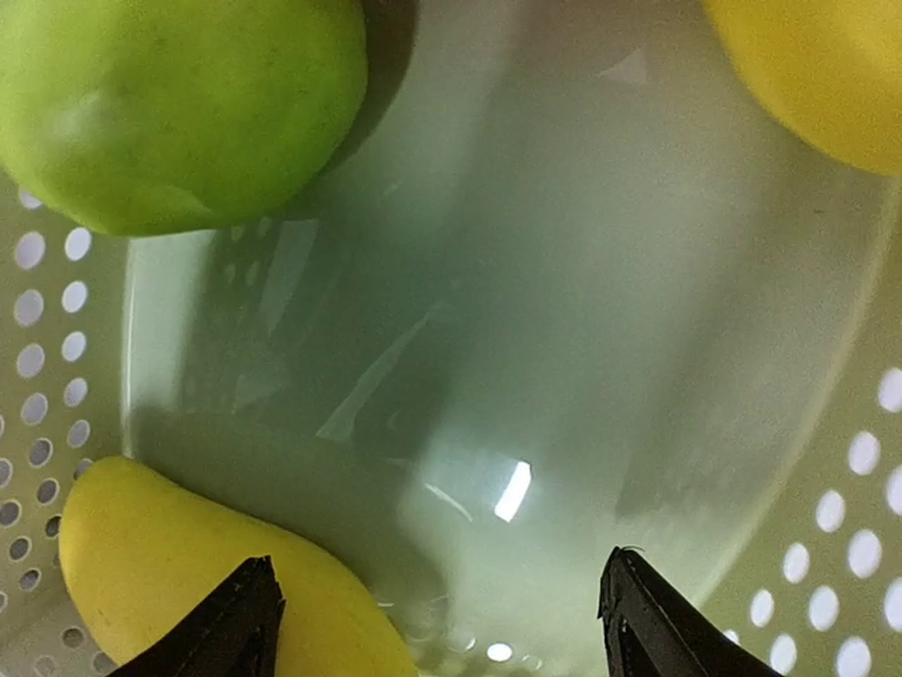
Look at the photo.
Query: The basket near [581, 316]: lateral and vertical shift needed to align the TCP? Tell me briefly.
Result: Approximately 1.3 in right and 1.8 in up.
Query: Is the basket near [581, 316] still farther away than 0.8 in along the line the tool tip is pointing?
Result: Yes
